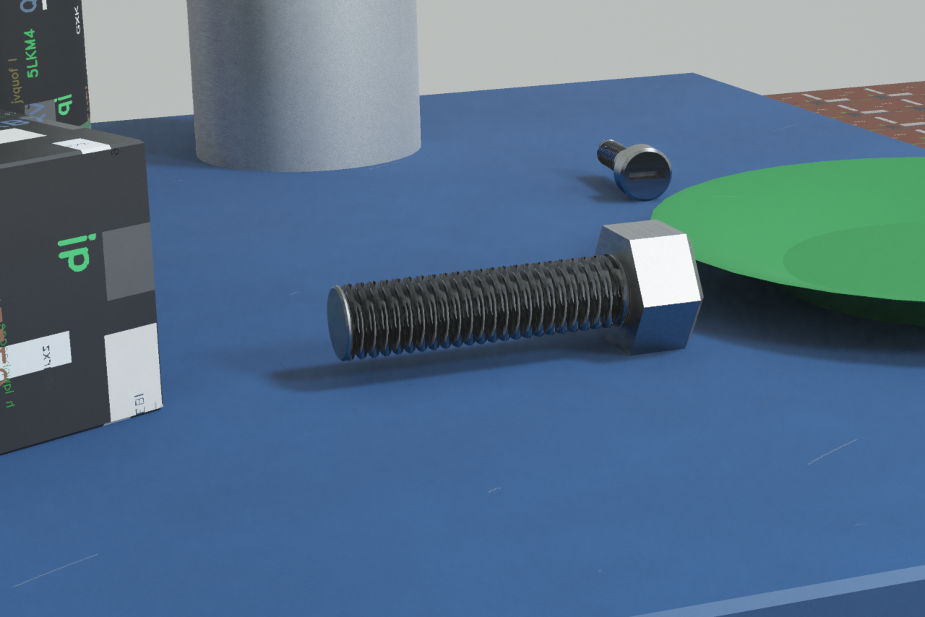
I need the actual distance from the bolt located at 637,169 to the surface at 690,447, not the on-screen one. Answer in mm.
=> 248 mm
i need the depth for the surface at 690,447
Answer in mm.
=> 447 mm
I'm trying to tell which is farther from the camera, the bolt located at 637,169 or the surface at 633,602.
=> the bolt located at 637,169
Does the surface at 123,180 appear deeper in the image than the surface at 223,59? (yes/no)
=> no
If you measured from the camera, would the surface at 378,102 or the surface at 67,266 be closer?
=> the surface at 67,266
